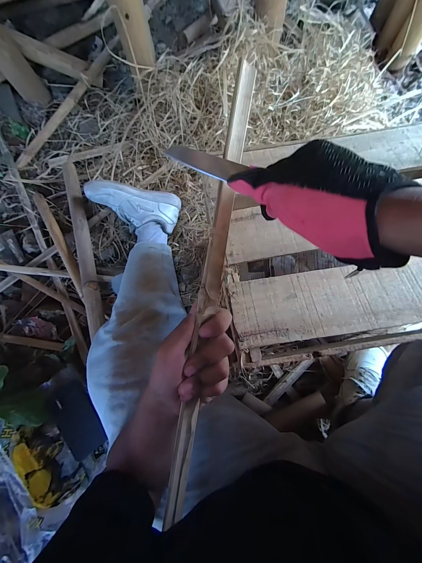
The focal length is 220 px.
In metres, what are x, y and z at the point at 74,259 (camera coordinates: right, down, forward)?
(-0.416, -0.067, 0.682)

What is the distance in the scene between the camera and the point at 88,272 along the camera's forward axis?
63.8 centimetres

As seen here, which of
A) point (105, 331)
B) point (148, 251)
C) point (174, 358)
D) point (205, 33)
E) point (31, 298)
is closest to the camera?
point (174, 358)

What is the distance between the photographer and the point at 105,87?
0.92 m

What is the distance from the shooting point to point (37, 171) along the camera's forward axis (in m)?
0.83

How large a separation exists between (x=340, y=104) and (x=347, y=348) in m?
0.81

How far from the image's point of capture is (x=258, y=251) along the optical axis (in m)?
0.34

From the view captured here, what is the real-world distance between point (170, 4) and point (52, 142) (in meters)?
0.80

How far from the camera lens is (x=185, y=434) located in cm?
25.1

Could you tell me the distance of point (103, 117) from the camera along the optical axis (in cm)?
87.5

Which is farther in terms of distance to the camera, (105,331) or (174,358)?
(105,331)

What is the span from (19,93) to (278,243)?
118.8 cm

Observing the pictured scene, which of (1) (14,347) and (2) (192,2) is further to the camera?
(2) (192,2)

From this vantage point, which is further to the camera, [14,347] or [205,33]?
[205,33]

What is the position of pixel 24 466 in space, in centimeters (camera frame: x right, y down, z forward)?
(-39.2, 38.9, 47.2)

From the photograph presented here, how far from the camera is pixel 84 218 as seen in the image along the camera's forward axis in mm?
716

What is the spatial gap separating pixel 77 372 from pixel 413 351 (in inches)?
28.08

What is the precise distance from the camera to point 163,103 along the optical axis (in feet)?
2.34

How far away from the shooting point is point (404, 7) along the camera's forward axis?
781 millimetres

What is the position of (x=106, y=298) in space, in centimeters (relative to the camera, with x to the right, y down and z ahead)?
(-33.1, 5.3, 71.2)

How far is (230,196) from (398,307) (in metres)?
0.27

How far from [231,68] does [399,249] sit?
2.729 ft

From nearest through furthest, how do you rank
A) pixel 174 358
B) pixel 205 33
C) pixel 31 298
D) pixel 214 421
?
pixel 174 358 → pixel 214 421 → pixel 31 298 → pixel 205 33
